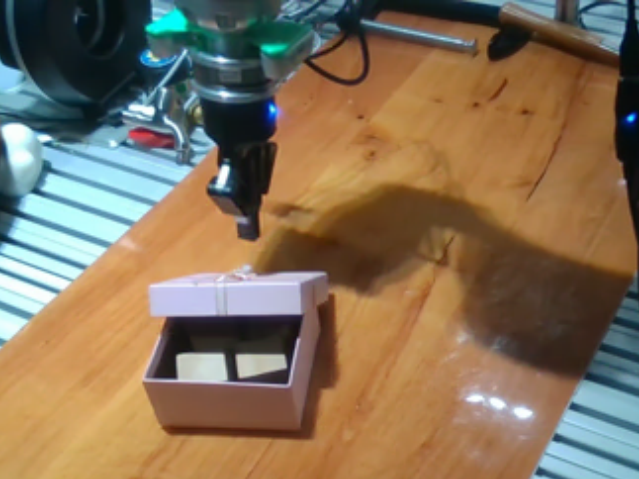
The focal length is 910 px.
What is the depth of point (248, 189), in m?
0.96
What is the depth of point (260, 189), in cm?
99.3
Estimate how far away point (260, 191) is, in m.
0.99
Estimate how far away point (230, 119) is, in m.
0.90
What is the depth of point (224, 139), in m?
0.91
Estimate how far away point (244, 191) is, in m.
0.96
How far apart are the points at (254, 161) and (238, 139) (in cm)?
3.9
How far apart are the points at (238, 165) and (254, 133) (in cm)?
3.9
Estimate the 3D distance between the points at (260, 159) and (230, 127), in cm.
6.8
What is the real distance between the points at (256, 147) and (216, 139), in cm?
5.6
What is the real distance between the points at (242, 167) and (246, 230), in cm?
8.1
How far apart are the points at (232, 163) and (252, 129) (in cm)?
4.0
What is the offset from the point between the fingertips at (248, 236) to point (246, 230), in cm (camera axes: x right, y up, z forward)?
0.3, 0.3, -2.5
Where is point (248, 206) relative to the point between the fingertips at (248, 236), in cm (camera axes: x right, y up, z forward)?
0.9, 2.6, -4.7
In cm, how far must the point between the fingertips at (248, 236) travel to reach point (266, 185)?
6.1
